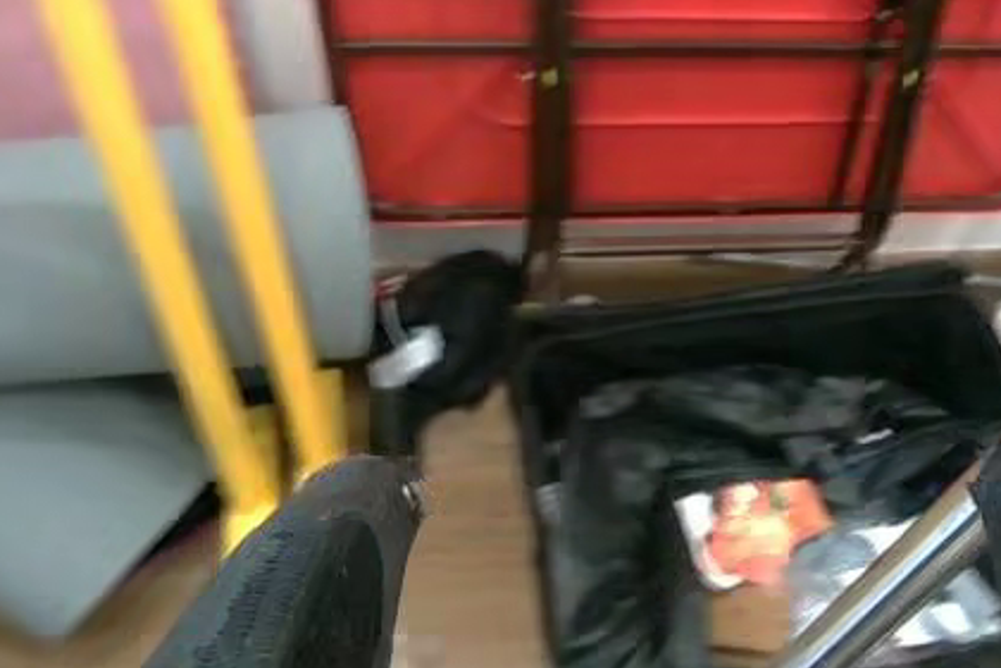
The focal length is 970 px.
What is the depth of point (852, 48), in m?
1.024
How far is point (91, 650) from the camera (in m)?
0.908
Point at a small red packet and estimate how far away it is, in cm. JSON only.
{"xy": [744, 530], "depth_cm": 86.5}
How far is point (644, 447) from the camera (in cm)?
88.9
